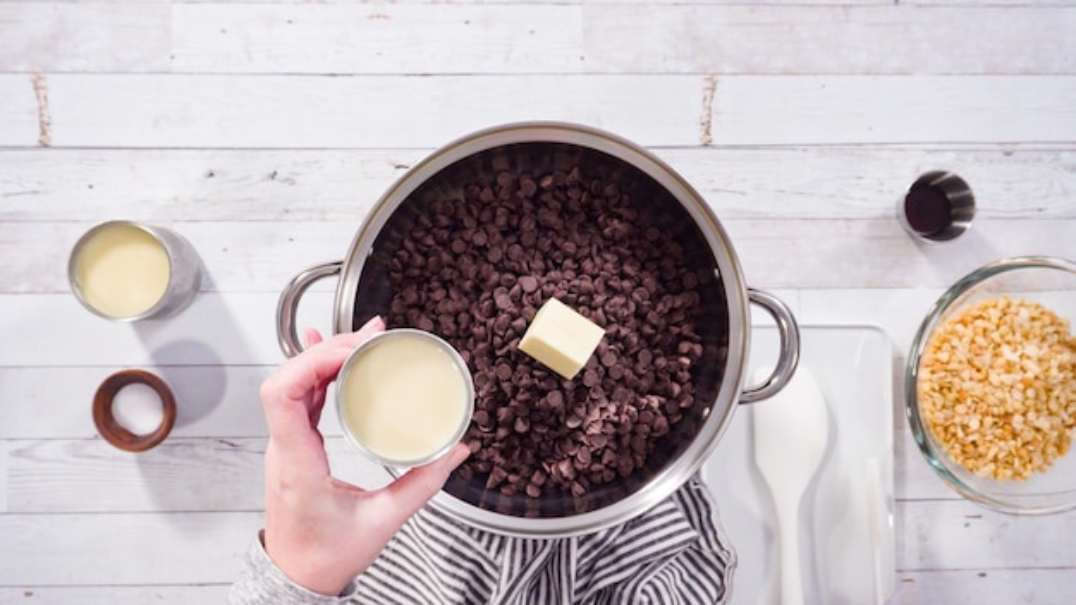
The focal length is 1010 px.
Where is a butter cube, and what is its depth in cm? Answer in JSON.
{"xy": [561, 339], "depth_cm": 61.6}
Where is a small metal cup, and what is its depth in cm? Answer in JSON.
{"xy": [406, 377], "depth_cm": 59.1}
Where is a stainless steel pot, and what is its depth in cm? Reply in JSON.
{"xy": [545, 158], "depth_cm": 65.9}
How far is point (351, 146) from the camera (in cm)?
80.8
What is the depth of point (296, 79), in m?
0.813
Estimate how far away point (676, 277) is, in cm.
67.2
